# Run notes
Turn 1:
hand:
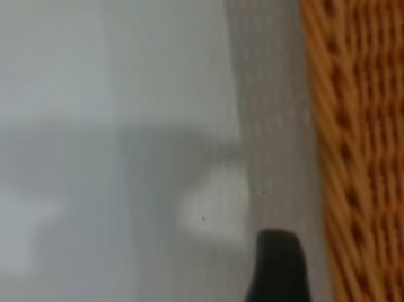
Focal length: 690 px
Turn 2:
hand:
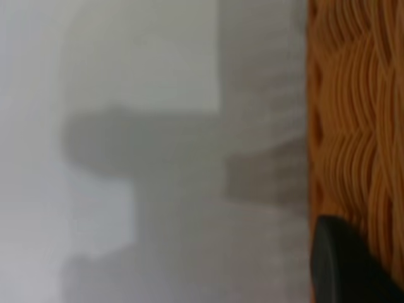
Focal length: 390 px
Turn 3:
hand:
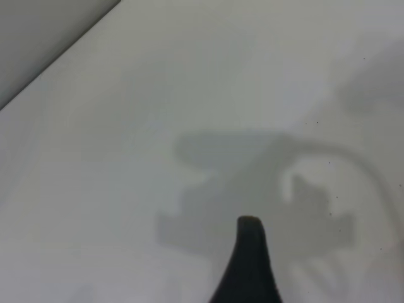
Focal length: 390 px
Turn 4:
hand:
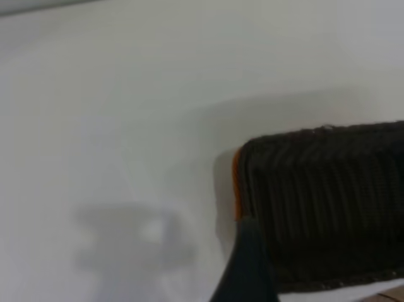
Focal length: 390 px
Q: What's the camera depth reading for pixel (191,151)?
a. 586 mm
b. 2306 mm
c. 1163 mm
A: a.
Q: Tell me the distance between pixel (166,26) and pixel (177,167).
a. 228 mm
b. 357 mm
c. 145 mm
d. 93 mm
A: a.
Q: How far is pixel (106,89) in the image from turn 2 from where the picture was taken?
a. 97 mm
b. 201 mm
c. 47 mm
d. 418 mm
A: b.
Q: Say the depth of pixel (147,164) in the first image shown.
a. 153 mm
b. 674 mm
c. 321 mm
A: c.
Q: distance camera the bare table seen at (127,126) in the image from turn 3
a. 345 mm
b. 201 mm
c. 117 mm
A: a.
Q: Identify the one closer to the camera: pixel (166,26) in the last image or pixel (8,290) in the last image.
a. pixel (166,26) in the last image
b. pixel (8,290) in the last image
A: b.
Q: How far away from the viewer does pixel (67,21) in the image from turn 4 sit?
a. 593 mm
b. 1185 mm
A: a.
